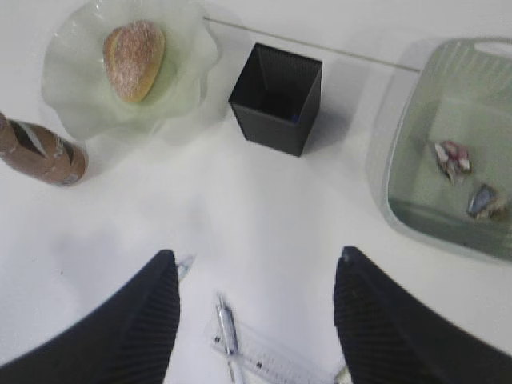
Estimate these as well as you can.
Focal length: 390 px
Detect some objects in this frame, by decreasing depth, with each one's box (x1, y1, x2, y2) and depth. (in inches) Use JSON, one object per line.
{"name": "pale green bowl", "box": [42, 0, 218, 140], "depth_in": 20.1}
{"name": "black square container", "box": [229, 43, 322, 156], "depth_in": 19.1}
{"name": "bread roll", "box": [103, 20, 165, 102], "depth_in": 18.3}
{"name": "pale green bowl", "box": [386, 38, 512, 260], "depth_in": 17.7}
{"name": "silver pen", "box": [216, 294, 244, 384], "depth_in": 16.6}
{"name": "brown bottle", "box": [0, 113, 87, 186], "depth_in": 16.3}
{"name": "clear plastic ruler", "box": [206, 320, 351, 384], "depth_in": 16.2}
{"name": "dark wrapped candy", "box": [467, 184, 507, 219], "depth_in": 16.0}

